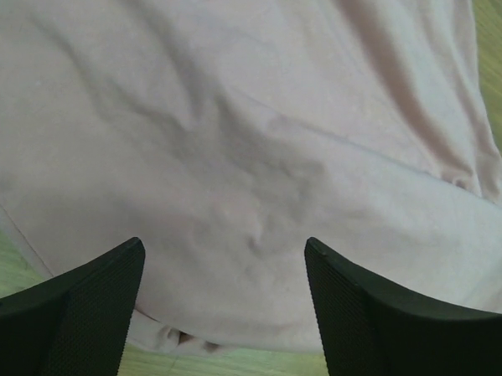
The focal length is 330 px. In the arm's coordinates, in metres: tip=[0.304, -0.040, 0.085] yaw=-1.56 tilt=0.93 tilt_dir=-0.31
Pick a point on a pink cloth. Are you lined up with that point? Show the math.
Pink cloth: at (223, 131)
Where the gripper would land if lowered straight down: (183, 232)
Offset right in the picture ≈ 0.028 m
Offset up in the picture ≈ 0.067 m
Picture right, in the arm's axes = (cos(yaw), sin(yaw)) = (cos(-1.56), sin(-1.56)) = (0.011, -1.000)
Picture up, in the arm's axes = (-sin(yaw), cos(yaw)) = (1.000, 0.011)
Move = offset right * picture right + offset up * picture up = 0.028 * (0.011, -1.000) + 0.067 * (1.000, 0.011) = (0.067, -0.027) m
New position = tip + move = (0.304, -0.040) + (0.067, -0.027) = (0.371, -0.067) m
Distance to move = sqrt(0.067^2 + (-0.027)^2) = 0.072 m
Lined up (within 0.02 m)? 0.072 >= 0.02, so no
